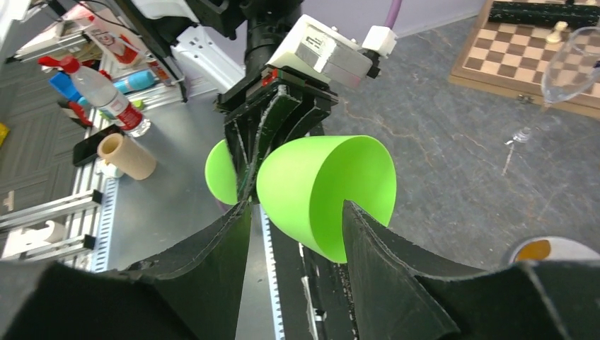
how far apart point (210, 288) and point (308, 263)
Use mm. 477 millimetres
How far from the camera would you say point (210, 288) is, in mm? 81 millimetres
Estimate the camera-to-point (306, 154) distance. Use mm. 192 millimetres
